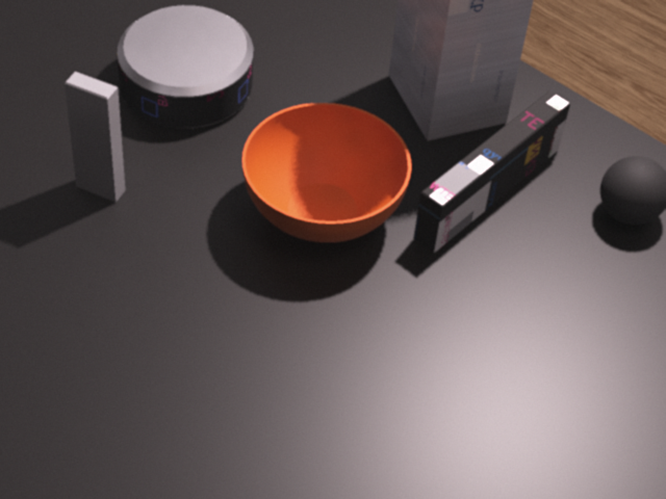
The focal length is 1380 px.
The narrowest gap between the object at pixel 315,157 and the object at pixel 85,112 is 2.8 inches.
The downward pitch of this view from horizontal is 49 deg.
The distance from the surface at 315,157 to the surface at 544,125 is 5.3 inches.
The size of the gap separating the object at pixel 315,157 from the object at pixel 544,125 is 0.3 inches.
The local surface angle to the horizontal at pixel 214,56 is 0 deg.
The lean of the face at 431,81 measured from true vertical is 1 deg.
